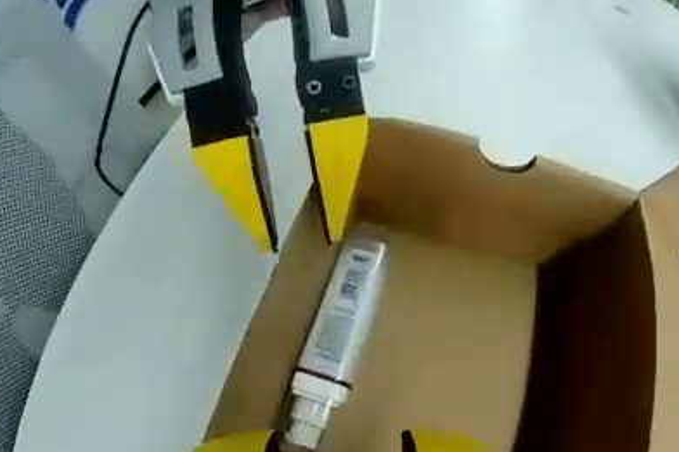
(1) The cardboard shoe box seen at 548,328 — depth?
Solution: 19 cm.
